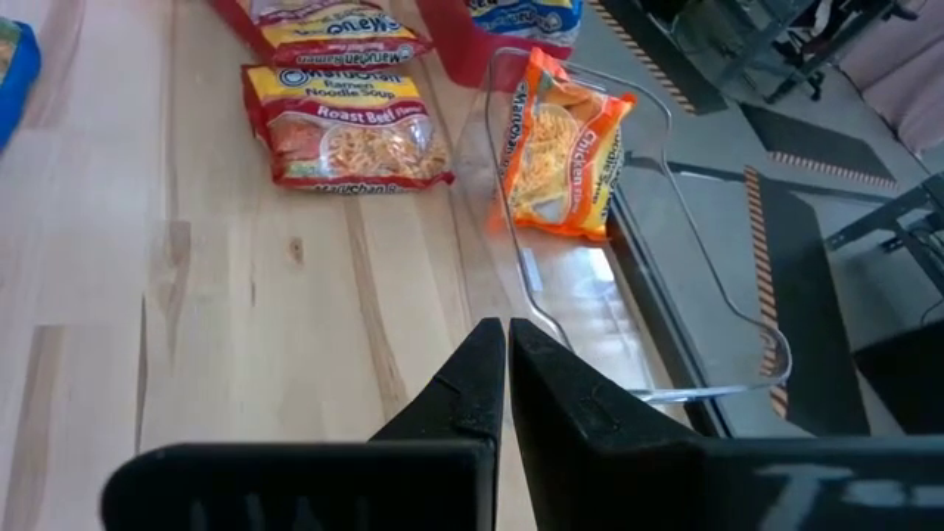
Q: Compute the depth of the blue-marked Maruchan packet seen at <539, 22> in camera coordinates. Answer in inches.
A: 17.2
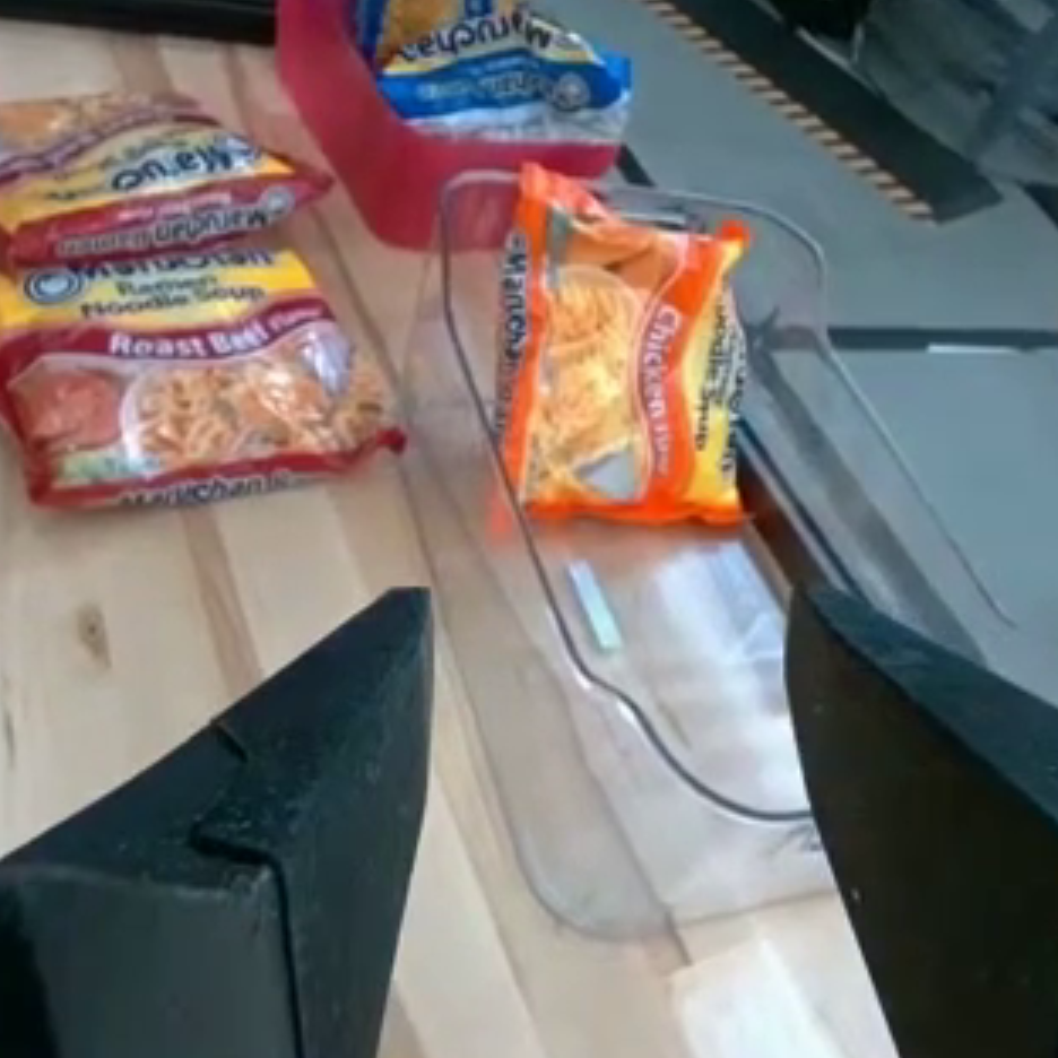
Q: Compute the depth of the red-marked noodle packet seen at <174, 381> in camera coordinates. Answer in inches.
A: 15.1
